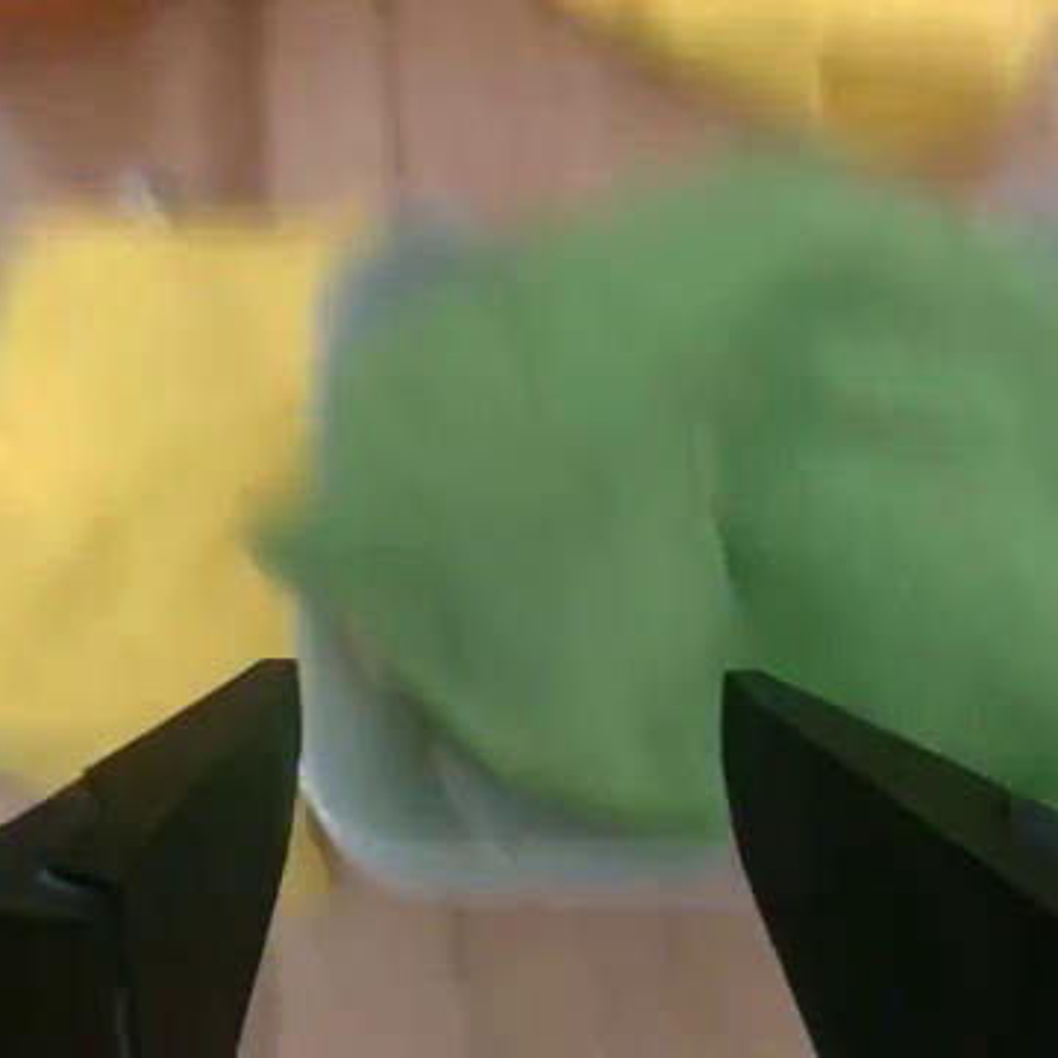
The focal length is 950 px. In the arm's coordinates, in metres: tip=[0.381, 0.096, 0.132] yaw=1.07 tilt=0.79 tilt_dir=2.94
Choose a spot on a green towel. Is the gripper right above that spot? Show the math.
Green towel: at (747, 474)
Spot straight below the gripper: (589, 770)
Gap right in the picture ≈ 0.032 m
Gap up in the picture ≈ 0.052 m
Picture right, in the arm's axes = (cos(yaw), sin(yaw)) = (cos(1.07), sin(1.07)) = (0.480, 0.877)
Picture up, in the arm's axes = (-sin(yaw), cos(yaw)) = (-0.877, 0.480)
Move = gap right × picture right + gap up × picture up = 0.032 × (0.480, 0.877) + 0.052 × (-0.877, 0.480) = (-0.030, 0.053) m
Target = tip + move = (0.381, 0.096) + (-0.030, 0.053) = (0.351, 0.149) m
Length of the move = √((-0.030)² + 0.053²) = 0.061 m
Lined up (within 0.02 m)? 0.061 ≥ 0.02, so no
